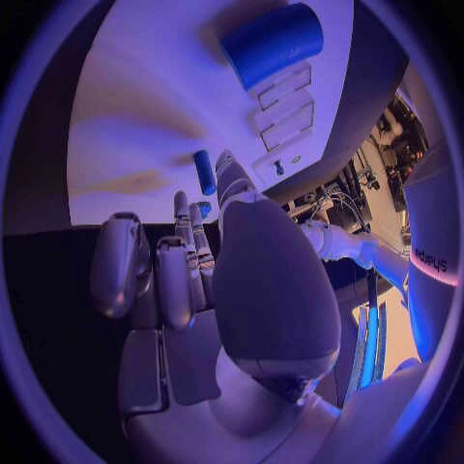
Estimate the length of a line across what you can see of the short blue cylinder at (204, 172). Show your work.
True span ≈ 4.2 cm
Edge pixels: (200, 151), (210, 194)
Span in the image = √((210 - 200)² + (194 - 151)²) = 44 px
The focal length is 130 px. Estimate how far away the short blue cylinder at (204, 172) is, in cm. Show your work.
Depth = focal length × true span / span in the image = 130 × 4.2 / 44 = 12.4 cm
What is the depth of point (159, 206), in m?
0.208
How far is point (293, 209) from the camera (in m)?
1.573
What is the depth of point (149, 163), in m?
0.119
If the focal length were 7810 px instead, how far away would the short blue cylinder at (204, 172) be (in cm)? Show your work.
Depth = focal length × true span / span in the image = 7810 × 4.2 / 44 = 745.5 cm
